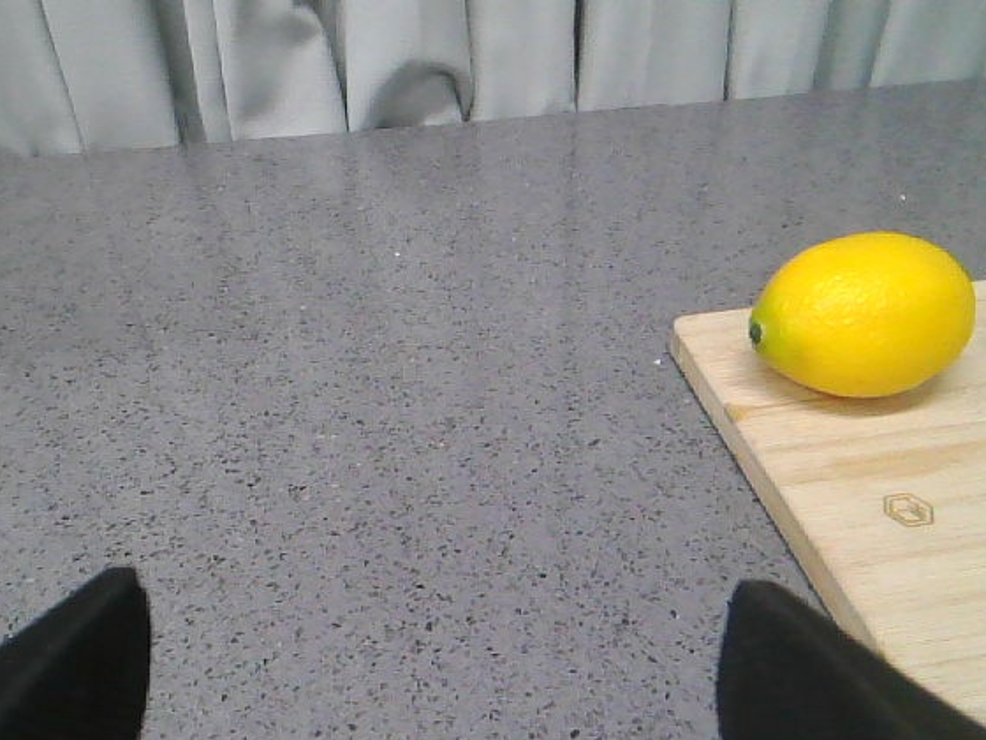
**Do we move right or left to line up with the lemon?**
right

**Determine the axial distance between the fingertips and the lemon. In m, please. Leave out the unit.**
0.213

